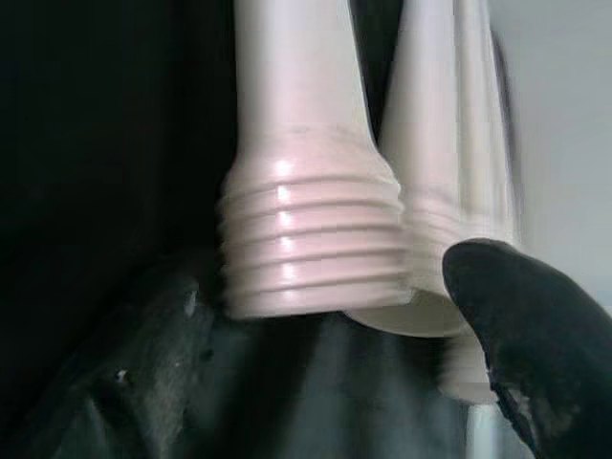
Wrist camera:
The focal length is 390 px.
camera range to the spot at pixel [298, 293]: 8 cm
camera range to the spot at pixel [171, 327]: 7 cm
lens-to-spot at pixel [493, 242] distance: 9 cm
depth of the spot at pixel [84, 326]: 7 cm
